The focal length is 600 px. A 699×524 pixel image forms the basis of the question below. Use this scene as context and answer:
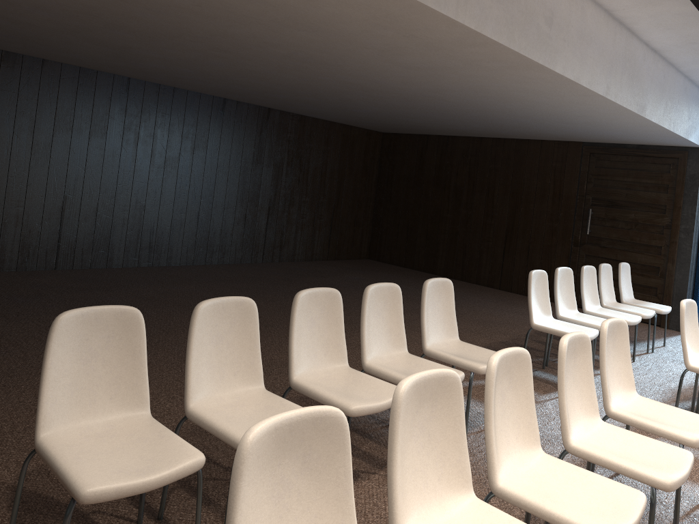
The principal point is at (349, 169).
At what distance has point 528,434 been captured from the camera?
2.46 metres

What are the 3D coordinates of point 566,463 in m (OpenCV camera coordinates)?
(0.87, 1.18, 2.40)

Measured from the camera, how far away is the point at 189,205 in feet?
27.8

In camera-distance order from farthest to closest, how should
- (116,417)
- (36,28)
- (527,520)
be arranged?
(36,28) > (527,520) > (116,417)

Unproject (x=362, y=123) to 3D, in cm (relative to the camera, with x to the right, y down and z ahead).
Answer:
(22, -79, 1028)

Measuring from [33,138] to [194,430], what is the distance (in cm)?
484

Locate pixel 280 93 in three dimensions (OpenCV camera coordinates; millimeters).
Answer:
(-863, -954, 7524)

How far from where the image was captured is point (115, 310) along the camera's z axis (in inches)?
93.0

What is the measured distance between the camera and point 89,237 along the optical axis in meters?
7.45

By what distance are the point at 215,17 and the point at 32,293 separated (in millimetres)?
3744

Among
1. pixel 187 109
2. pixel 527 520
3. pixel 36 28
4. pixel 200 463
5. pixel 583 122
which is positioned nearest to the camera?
pixel 200 463

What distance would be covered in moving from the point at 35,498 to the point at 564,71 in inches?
163

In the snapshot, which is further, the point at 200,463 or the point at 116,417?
the point at 116,417

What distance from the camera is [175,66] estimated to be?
630 cm

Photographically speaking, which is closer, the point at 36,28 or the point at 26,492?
the point at 26,492

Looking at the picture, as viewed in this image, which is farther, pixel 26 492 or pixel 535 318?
pixel 535 318

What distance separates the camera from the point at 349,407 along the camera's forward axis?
2.73 metres

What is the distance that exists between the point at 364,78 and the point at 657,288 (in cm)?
537

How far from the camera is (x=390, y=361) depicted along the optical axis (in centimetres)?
354

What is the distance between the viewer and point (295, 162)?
9.93 meters

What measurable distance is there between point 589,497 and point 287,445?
1.33 m

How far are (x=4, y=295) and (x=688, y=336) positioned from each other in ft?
19.7

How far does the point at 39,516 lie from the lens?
7.94 ft
